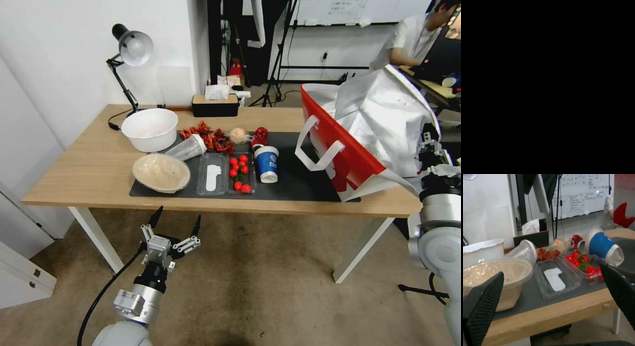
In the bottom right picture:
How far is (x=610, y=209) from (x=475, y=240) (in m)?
1.91

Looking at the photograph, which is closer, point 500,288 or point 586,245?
point 500,288

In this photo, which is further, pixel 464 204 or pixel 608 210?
pixel 608 210

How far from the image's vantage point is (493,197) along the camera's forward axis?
0.72 m

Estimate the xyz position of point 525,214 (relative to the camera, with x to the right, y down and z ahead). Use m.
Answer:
(-0.185, -0.271, 0.921)

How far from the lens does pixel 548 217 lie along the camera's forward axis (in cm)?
275.8

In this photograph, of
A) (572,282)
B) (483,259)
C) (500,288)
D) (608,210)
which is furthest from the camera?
(608,210)

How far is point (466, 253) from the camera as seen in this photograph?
1.235ft

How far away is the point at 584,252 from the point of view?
469mm

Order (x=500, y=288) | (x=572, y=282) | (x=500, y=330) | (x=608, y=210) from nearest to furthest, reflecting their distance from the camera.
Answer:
(x=500, y=288) < (x=500, y=330) < (x=572, y=282) < (x=608, y=210)

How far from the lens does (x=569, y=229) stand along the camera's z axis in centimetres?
306.7

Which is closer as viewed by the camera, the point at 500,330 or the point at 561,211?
the point at 500,330

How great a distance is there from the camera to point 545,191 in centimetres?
129.8

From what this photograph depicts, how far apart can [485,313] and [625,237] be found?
0.76 meters

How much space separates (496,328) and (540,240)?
0.57 m

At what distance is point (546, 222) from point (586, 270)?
8.417 feet

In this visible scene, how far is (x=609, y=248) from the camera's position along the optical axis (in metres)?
0.37

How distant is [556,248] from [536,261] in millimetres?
124

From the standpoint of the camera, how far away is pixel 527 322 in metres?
0.22

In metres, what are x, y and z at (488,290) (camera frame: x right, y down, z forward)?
(-0.046, 0.017, 0.085)

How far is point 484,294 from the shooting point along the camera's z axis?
0.08m

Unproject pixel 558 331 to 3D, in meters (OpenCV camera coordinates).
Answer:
(0.098, 0.530, 1.144)

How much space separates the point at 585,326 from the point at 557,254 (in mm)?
956
